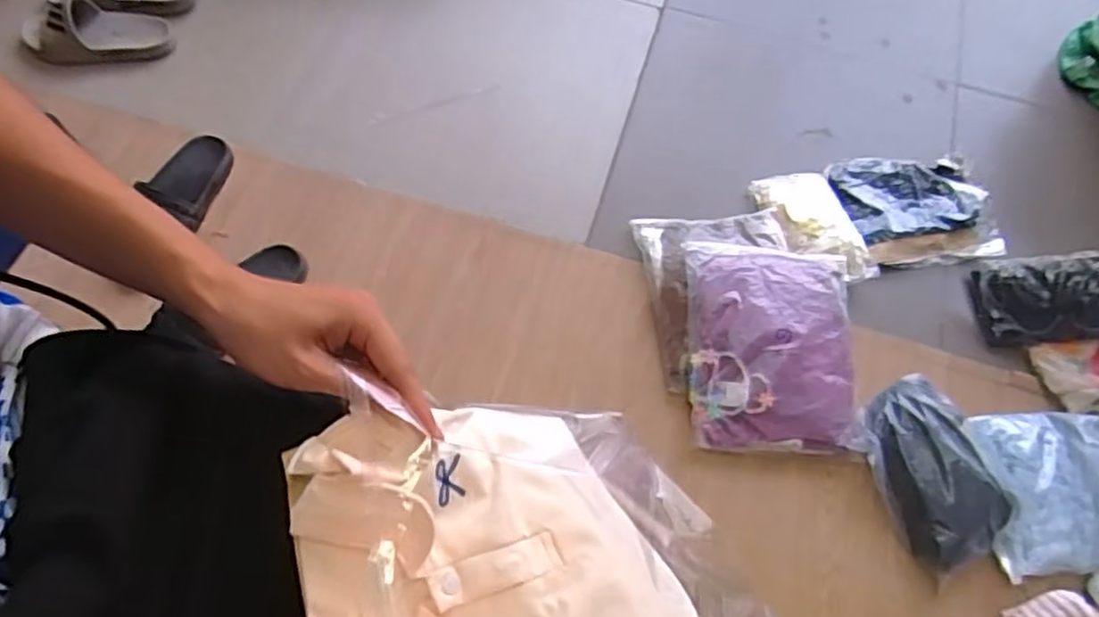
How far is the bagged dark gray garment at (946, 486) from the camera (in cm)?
99.6
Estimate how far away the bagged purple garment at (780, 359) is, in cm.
105.4
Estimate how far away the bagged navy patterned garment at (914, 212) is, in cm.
121.0
